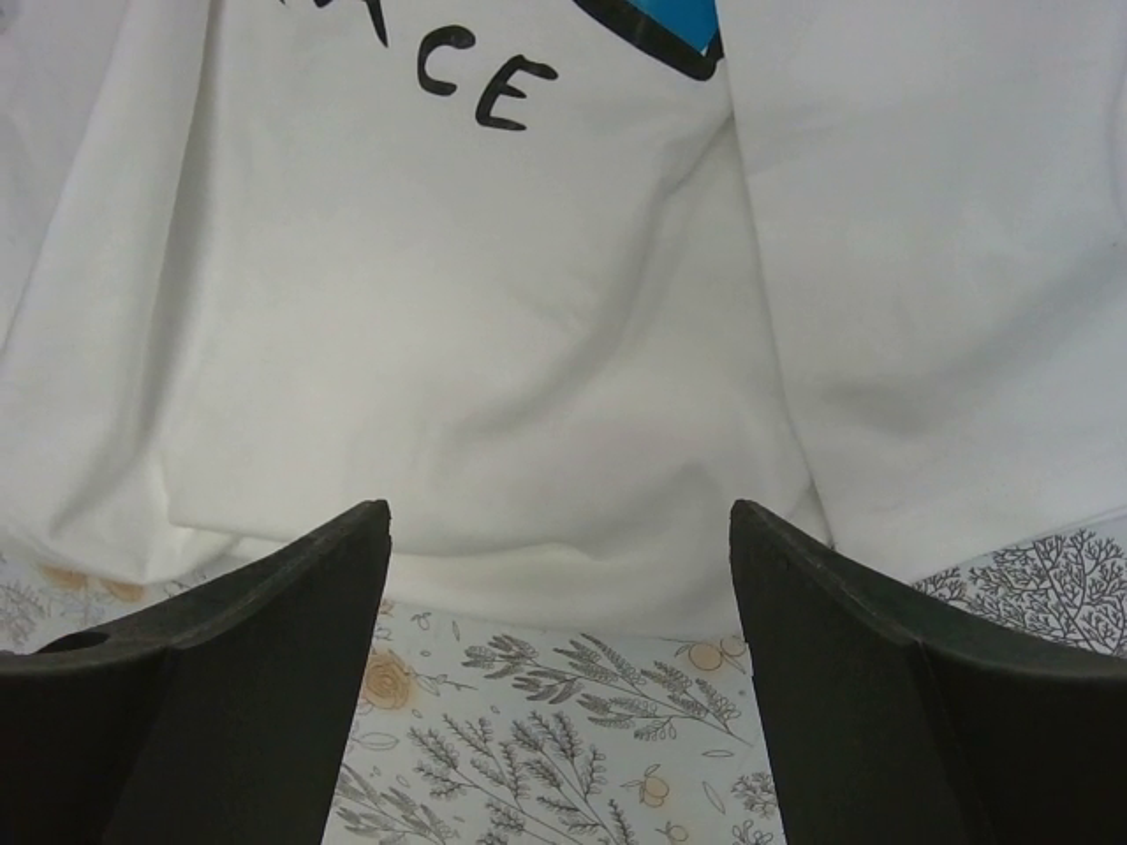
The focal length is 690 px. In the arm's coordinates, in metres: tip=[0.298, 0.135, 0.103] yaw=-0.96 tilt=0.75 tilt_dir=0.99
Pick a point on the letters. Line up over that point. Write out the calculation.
Letters: pixel (490, 97)
Spot straight below the gripper: (644, 445)
Error right in the image ≈ -0.054 m
Error up in the image ≈ 0.112 m
Image right, in the arm's axes = (cos(yaw), sin(yaw)) = (cos(-0.96), sin(-0.96)) = (0.574, -0.819)
Image up, in the arm's axes = (-sin(yaw), cos(yaw)) = (0.819, 0.574)
Move = error right · image right + error up · image up = -0.054 · (0.574, -0.819) + 0.112 · (0.819, 0.574) = (0.061, 0.109) m
New position = tip + move = (0.298, 0.135) + (0.061, 0.109) = (0.359, 0.244) m
Distance to move = √(0.061² + 0.109²) = 0.125 m
Lined up to begin with (within 0.02 m)? 0.125 ≥ 0.02, so no
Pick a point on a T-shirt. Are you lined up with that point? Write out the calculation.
T-shirt: pixel (478, 352)
Spot straight below the gripper: (644, 445)
Error right in the image ≈ -0.062 m
Error up in the image ≈ 0.027 m
Image right, in the arm's axes = (cos(yaw), sin(yaw)) = (cos(-0.96), sin(-0.96)) = (0.574, -0.819)
Image up, in the arm's axes = (-sin(yaw), cos(yaw)) = (0.819, 0.574)
Move = error right · image right + error up · image up = -0.062 · (0.574, -0.819) + 0.027 · (0.819, 0.574) = (-0.013, 0.066) m
New position = tip + move = (0.298, 0.135) + (-0.013, 0.066) = (0.285, 0.201) m
Distance to move = √((-0.013)² + 0.066²) = 0.067 m
Lined up (within 0.02 m)? 0.067 ≥ 0.02, so no
